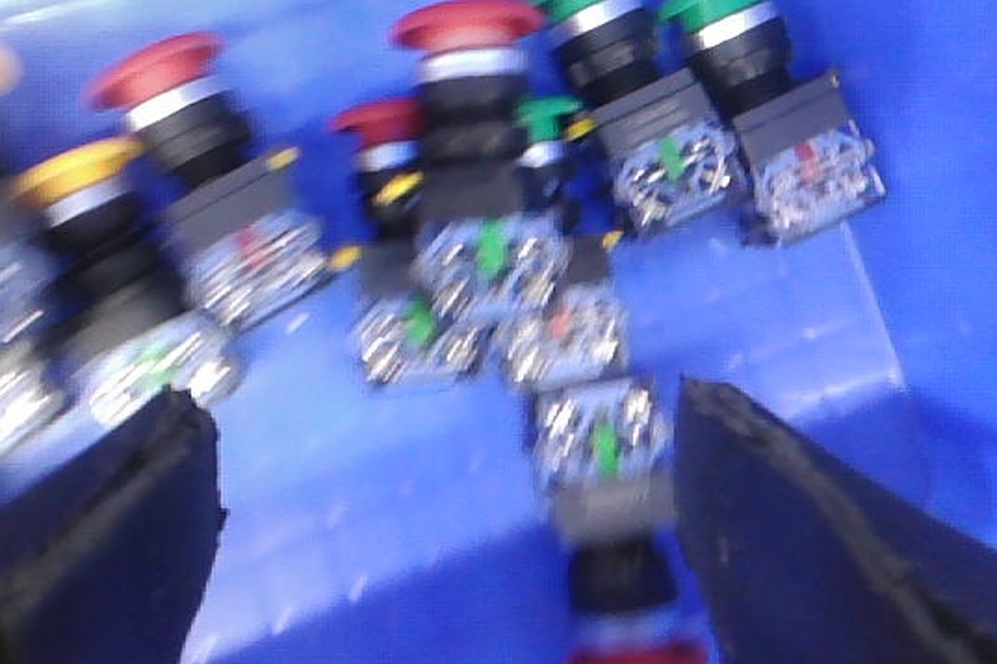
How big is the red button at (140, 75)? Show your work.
Actual size ~ 3.8 cm
Endpoints: (87, 100), (221, 40)
Size in pixels = sqrt((221 - 87)**2 + (100 - 40)**2) = 147 px
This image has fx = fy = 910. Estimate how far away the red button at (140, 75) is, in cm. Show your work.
Depth = focal length * actual size / size in pixels = 910 * 3.8 / 147 = 23.5 cm
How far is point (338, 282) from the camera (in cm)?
26.8
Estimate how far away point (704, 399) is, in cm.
10.7
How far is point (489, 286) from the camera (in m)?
0.22
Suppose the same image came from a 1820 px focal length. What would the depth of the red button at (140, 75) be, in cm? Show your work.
Depth = focal length * actual size / size in pixels = 1820 * 3.8 / 147 = 47.0 cm
